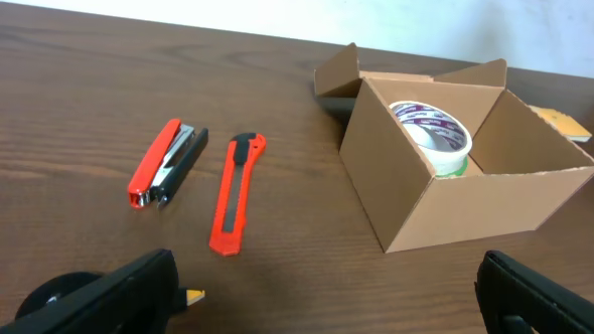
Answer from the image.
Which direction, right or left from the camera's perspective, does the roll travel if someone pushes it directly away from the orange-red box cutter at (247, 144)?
Right
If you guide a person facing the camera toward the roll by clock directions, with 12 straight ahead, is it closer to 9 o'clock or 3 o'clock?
9 o'clock
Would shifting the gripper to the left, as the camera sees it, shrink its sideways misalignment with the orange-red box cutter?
Yes
